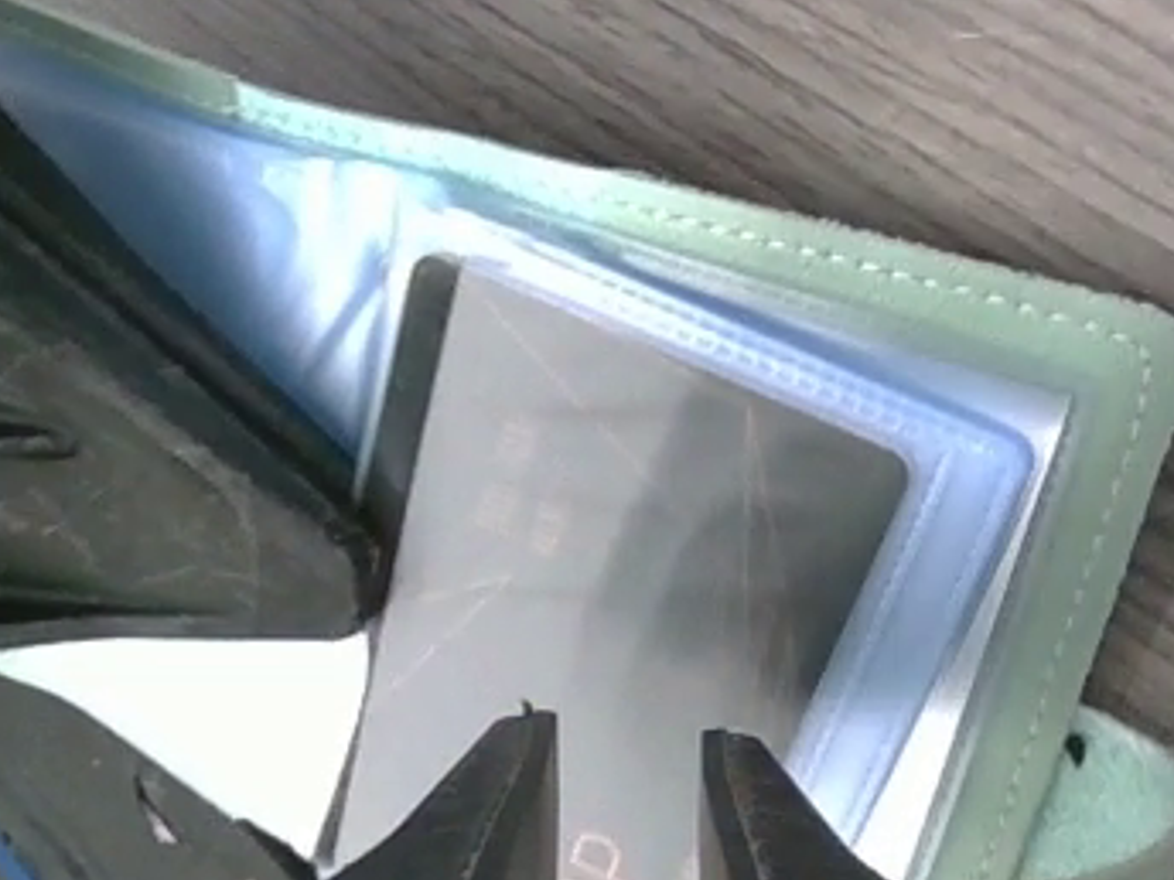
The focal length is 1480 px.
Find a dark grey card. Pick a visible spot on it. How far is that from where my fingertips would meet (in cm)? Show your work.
Where the fingertips would meet: at (612, 763), depth ≈ 14.9 cm
Dark grey card: at (650, 520), depth ≈ 15.2 cm
Ahead = object depth - fingertip depth = 15.2 - 14.9 = 0.3 cm
Right of the fingertips ≈ 0.4 cm
Down from the fingertips ≈ -2.5 cm
Total distance = sqrt(ahead^2 + right^2 + down^2) = sqrt(0.3^2 + 0.4^2 + (-2.5)^2) = 2.5 cm
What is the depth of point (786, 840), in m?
0.110
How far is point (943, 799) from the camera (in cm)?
14.8
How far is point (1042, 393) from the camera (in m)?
0.134
